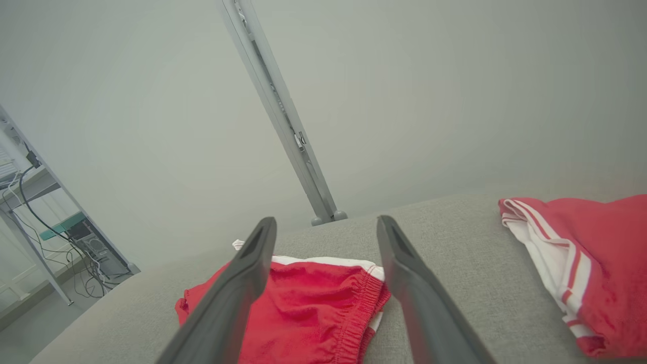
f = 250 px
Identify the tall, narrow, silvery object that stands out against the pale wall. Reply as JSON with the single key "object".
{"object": "metal rail"}
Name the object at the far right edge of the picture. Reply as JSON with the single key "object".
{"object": "folded garment"}
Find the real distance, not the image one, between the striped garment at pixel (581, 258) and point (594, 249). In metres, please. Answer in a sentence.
It comes to 0.016 m.
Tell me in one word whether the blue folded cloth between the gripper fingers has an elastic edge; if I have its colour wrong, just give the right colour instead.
Red
